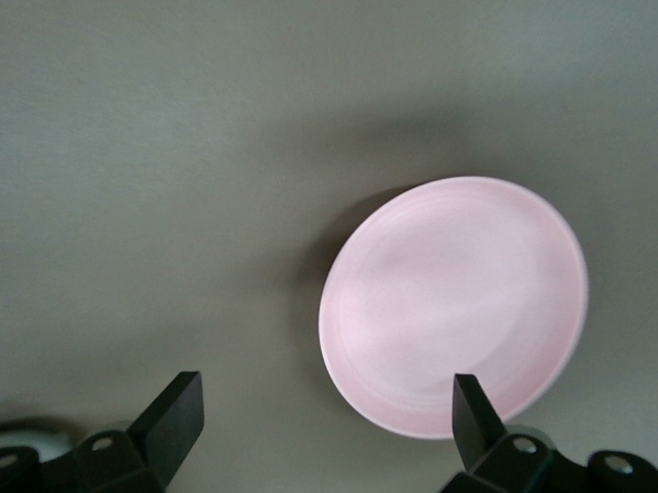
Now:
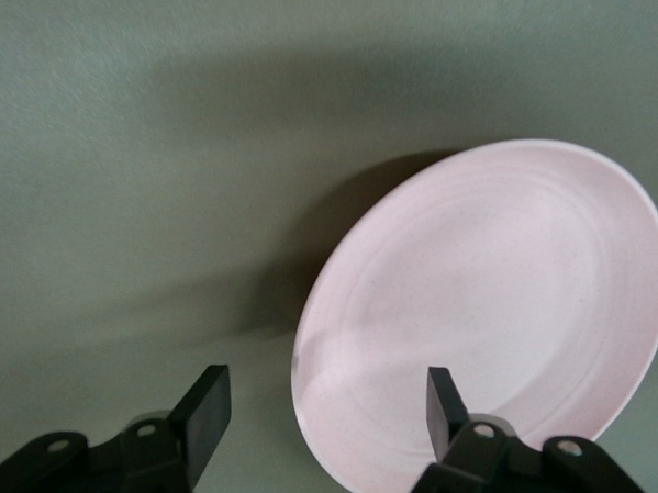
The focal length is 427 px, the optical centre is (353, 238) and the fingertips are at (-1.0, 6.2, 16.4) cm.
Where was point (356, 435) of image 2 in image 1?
[366, 380]
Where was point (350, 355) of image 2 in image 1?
[359, 321]
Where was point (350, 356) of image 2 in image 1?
[359, 321]
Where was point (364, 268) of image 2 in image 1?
[365, 260]
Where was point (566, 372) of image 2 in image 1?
[521, 341]
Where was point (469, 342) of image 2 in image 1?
[443, 315]
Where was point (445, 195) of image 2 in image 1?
[418, 212]
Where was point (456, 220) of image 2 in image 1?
[427, 229]
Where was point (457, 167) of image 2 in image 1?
[423, 194]
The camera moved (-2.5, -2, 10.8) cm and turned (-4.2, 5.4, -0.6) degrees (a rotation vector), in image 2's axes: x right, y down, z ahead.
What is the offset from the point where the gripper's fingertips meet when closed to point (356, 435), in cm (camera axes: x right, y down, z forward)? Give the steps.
Same point in image 1: (366, 380)
Lens distortion: small
Corrected for the turn = (366, 380) rotated by (4.2, -5.4, 0.6) degrees = (325, 346)
Disparity in y = 346 - 435 = -89 px
Pixels from centre = 346 - 238 = 108 px
Depth = (focal length * move down - pixels from centre * move ahead) / disparity = (427 * (-2) - 108 * 10.8) / (-89) = (-854 - 1166.4) / (-89) = -2020.4 / (-89) = 22.7 cm
Right of the camera = (x - centre x) * depth / focal length = (356 - 353) * 22.7 / 427 = 0.2 cm
Down from the camera = (y - centre y) * depth / focal length = (435 - 238) * 22.7 / 427 = 10.5 cm
From the fingertips = (right, down, depth) - fingertips = (0.2, 10.5, 22.7) - (-1.0, 6.2, 16.4) = (1.2, 4.3, 6.3) cm
Is that point where the fingertips would close? no
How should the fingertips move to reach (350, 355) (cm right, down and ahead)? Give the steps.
Same point in image 1: (359, 321)
Lens distortion: small
Corrected for the turn = (359, 321) rotated by (4.2, -5.4, 0.6) degrees = (318, 289)
Disparity in y = 289 - 355 = -66 px
Pixels from centre = 289 - 238 = 51 px
Depth = (focal length * move down - pixels from centre * move ahead) / disparity = (427 * (-2) - 51 * 10.8) / (-66) = (-854 - 550.8) / (-66) = -1404.8 / (-66) = 21.3 cm
Right of the camera = (x - centre x) * depth / focal length = (350 - 353) * 21.3 / 427 = -0.1 cm
Down from the camera = (y - centre y) * depth / focal length = (355 - 238) * 21.3 / 427 = 5.8 cm
From the fingertips = (right, down, depth) - fingertips = (-0.1, 5.8, 21.3) - (-1.0, 6.2, 16.4) = (0.9, -0.4, 4.9) cm
Is that point where the fingertips would close? no
